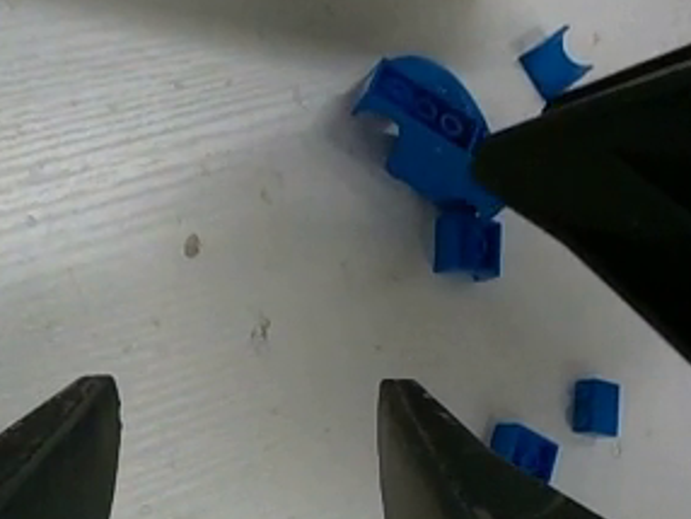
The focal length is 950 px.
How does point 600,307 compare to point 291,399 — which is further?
point 600,307

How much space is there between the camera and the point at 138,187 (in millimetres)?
221

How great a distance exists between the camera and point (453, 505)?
9.3cm

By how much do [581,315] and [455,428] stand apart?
0.175 metres

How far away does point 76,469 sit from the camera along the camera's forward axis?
4.71 inches

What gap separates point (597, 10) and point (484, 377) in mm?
132

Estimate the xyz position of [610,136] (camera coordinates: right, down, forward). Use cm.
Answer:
(5.4, -2.5, 19.6)

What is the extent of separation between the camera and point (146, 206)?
222mm

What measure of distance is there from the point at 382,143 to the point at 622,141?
0.080 meters

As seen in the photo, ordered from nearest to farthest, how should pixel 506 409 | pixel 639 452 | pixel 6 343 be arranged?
pixel 6 343 → pixel 506 409 → pixel 639 452

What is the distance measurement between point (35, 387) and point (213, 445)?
0.143 ft

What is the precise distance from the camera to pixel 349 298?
245 millimetres

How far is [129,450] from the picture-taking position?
0.208 m

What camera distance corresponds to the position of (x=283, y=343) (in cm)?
23.3

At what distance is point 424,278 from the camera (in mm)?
258

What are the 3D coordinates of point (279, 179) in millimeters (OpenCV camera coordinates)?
(-17, -20, 241)

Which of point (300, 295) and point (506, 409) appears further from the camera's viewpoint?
point (506, 409)

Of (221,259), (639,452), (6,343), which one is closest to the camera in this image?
(6,343)

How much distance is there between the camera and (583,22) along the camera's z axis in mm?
310

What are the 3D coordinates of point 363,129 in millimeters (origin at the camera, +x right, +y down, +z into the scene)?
(5, -35, 258)

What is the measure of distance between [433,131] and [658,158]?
2.74 inches

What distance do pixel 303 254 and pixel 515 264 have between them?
2.75 inches

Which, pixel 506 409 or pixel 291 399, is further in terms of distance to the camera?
pixel 506 409
